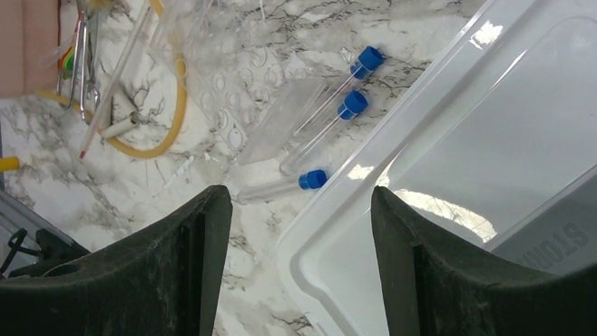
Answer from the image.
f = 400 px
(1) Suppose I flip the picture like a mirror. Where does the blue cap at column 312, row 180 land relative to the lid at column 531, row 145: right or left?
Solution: right
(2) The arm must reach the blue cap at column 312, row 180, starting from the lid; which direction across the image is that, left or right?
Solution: left
